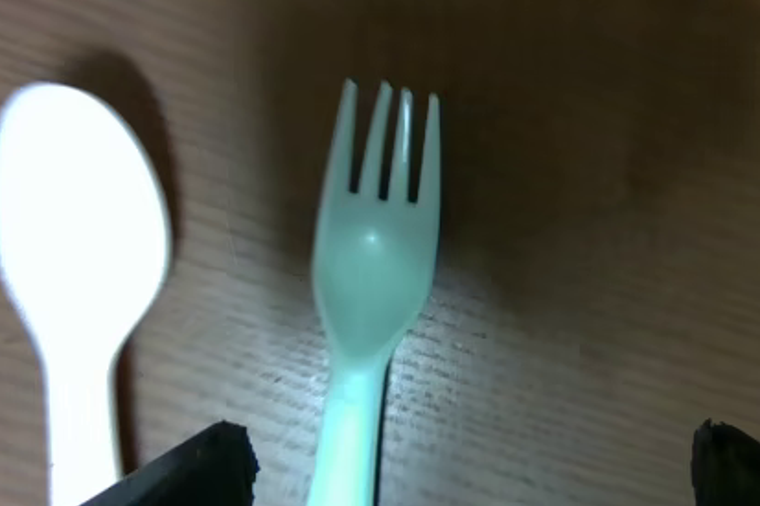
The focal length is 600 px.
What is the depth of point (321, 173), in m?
0.126
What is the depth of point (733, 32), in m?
0.122
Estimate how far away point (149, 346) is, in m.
0.135
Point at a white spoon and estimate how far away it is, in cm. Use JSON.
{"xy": [80, 210], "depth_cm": 12.1}
